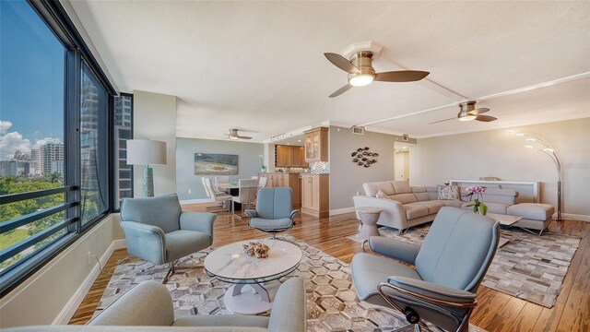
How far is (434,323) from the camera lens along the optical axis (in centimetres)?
129

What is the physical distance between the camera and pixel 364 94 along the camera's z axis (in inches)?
139

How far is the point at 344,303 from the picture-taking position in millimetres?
1934

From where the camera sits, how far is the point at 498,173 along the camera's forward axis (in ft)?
19.6

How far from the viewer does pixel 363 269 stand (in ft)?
5.37

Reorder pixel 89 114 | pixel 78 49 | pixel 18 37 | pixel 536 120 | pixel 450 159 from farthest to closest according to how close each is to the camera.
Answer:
1. pixel 450 159
2. pixel 536 120
3. pixel 89 114
4. pixel 78 49
5. pixel 18 37

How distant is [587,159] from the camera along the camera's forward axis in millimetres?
4773

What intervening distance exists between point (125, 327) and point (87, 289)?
236 cm

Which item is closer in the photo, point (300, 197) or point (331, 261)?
point (331, 261)

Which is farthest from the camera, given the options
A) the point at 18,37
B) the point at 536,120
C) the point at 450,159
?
the point at 450,159

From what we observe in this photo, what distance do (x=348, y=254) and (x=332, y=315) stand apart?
133cm

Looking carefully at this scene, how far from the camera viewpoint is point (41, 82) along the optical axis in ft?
5.51

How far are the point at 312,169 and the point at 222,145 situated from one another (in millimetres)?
3868

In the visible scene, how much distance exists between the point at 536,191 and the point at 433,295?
6.25 m

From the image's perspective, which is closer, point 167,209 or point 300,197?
point 167,209

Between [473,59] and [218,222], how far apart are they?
16.1 ft

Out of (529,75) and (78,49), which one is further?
(529,75)

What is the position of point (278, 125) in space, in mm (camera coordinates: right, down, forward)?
(-439, -1090, 6012)

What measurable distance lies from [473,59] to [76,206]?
14.1ft

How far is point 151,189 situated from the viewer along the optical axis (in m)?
3.07

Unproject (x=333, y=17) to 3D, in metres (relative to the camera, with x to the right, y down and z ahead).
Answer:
(0.30, -1.17, 1.75)

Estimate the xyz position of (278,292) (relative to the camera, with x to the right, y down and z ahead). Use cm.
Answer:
(-7, 54, 94)

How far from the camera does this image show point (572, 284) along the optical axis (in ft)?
7.32
